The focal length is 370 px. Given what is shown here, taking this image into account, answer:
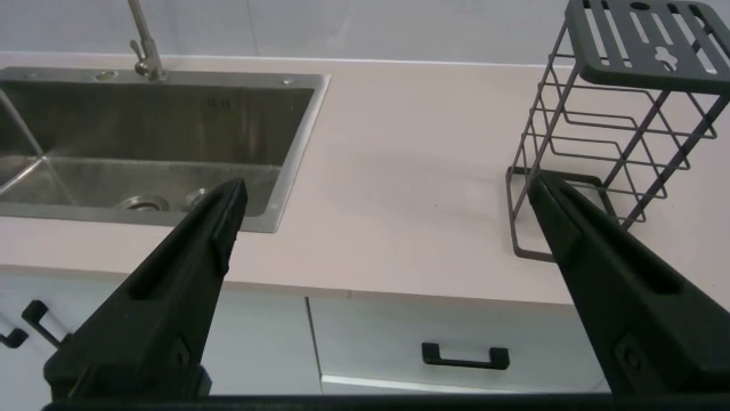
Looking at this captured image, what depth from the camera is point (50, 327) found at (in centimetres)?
47.4

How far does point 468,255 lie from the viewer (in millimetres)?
375

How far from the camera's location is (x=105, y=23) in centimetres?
76.7

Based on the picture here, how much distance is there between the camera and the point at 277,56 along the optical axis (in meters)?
0.784

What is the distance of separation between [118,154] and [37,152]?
175mm

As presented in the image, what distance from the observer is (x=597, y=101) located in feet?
2.117

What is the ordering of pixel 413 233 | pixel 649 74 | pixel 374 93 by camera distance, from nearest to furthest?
pixel 649 74
pixel 413 233
pixel 374 93

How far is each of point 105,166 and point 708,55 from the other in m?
0.921

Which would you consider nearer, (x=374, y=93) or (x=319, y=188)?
(x=319, y=188)

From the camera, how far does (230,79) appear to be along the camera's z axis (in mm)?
697

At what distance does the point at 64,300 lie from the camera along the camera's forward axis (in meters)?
0.433

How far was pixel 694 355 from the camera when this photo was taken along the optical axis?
0.210 feet

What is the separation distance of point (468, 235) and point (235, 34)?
0.649 meters

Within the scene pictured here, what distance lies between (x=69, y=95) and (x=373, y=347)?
74.2cm

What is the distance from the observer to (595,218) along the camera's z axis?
101 mm

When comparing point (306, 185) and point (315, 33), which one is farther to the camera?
point (315, 33)

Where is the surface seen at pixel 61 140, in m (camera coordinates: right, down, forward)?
(-0.621, -0.142, 0.762)

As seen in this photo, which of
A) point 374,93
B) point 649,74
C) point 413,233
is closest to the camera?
point 649,74

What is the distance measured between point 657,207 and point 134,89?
0.849 meters

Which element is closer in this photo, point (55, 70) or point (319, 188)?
point (319, 188)

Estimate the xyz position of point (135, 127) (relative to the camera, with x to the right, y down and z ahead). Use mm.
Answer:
(-448, -163, 731)

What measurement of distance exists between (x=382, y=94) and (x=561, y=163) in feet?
1.032

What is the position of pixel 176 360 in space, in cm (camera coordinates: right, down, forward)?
(-3.8, 3.1, 7.6)
